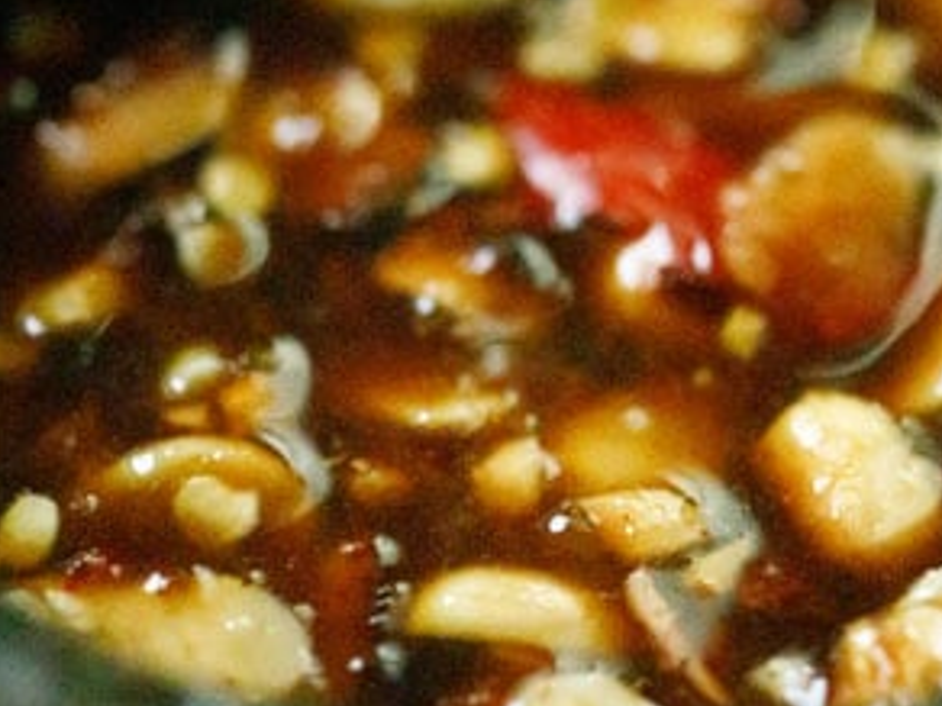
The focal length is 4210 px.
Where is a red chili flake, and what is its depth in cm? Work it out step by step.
Pixel: (617, 166)
Edges: (495, 101), (721, 224)
Span in pixels = sqrt((721 - 495)^2 + (224 - 101)^2) = 257 px
Actual span: about 1.5 cm
Distance from the camera = focal length * actual span / span in pixels = 4210 * 1.5 / 257 = 24.6 cm
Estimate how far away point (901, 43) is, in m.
0.256
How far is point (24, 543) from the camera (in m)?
0.226
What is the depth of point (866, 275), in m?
0.239
